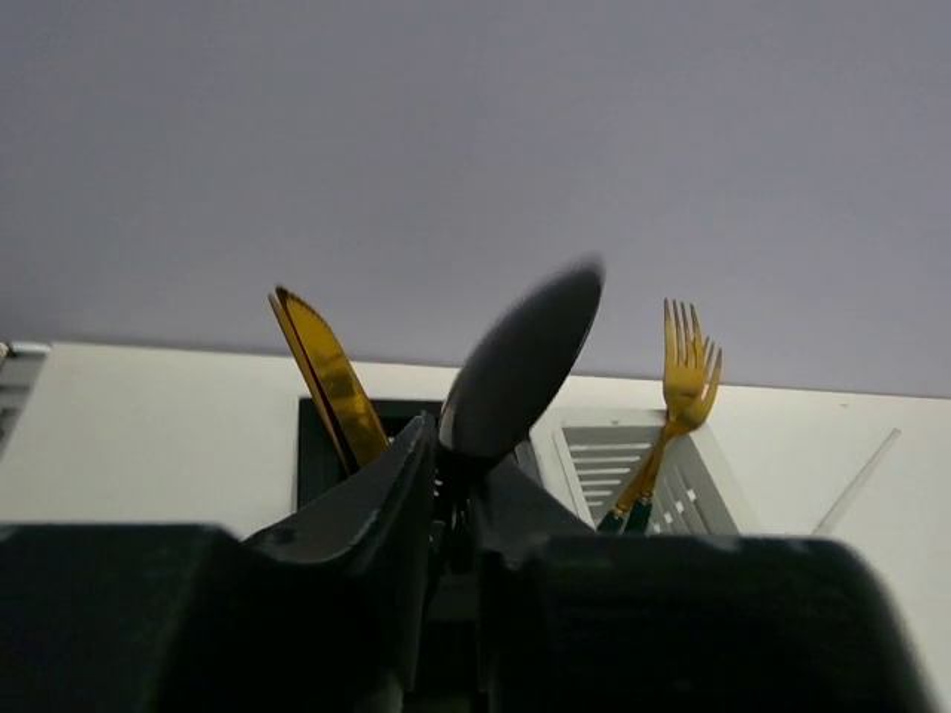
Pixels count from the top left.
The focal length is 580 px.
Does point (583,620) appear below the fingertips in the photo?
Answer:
yes
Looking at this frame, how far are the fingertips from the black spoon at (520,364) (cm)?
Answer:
5.2
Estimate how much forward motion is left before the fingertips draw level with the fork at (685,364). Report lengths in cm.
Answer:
10.9
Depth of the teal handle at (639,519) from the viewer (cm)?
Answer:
31.2
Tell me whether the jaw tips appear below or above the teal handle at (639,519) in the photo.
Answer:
above
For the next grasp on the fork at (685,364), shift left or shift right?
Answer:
right
